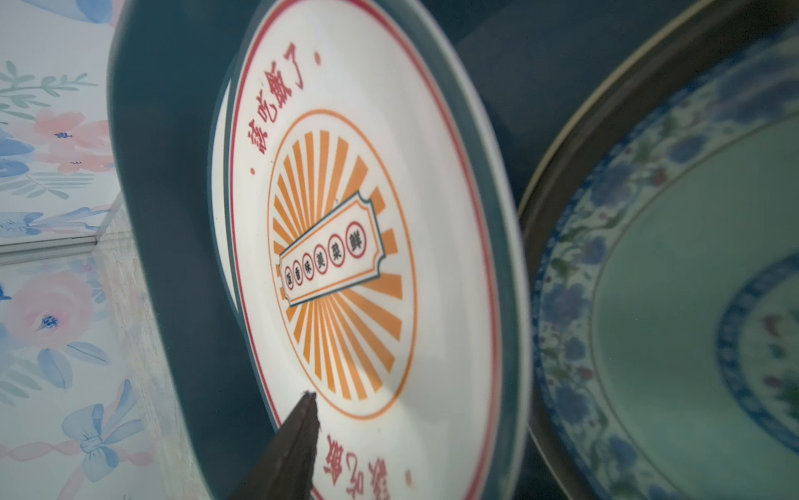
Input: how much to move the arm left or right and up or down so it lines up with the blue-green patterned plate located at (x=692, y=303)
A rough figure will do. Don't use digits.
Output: Three inches to the right, then two inches up
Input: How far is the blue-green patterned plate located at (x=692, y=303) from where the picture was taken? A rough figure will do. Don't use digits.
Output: Three inches
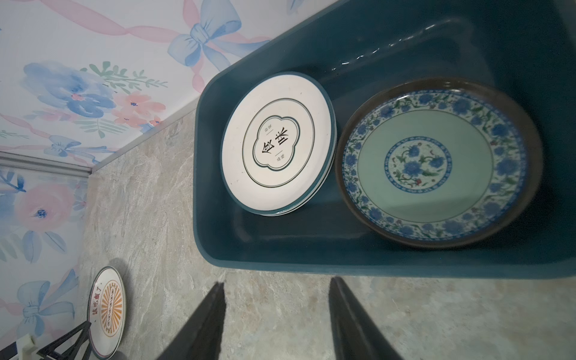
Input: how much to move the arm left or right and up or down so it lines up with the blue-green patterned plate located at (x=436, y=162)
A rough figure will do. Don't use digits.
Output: Six inches to the right, then one inch up
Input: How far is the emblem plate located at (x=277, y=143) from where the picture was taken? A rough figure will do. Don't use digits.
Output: Eleven inches
